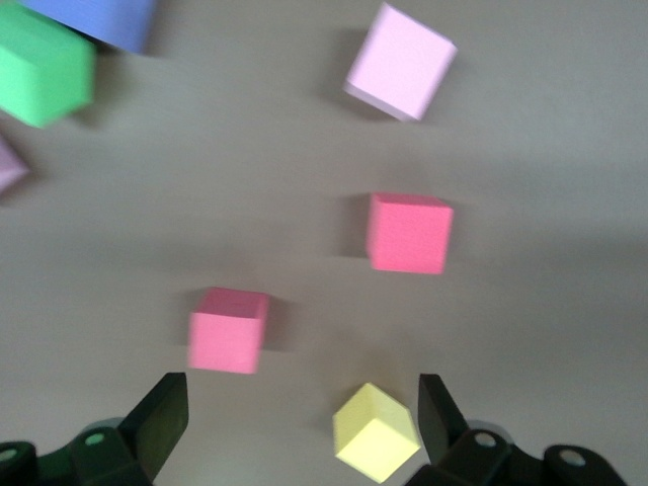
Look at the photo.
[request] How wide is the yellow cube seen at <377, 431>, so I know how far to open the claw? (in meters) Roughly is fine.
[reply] 0.09 m
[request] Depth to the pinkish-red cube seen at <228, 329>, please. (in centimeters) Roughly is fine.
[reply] 36 cm
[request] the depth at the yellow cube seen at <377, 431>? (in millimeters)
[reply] 396 mm
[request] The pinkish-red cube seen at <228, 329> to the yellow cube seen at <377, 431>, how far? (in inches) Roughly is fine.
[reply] 7 in
